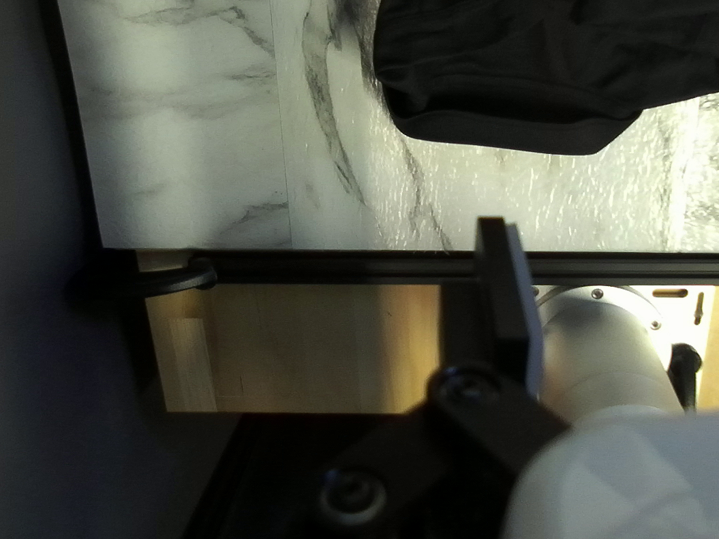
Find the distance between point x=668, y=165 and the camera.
It's roughly 53.6 centimetres from the lens.
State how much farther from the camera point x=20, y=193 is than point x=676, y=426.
About 47.4 centimetres further away.
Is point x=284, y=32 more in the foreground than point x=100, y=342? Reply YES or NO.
YES
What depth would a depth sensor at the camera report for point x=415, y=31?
Close to 48.0 centimetres.
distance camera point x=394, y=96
That's 50.4 centimetres.
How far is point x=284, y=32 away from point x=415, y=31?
Approximately 10.7 centimetres.
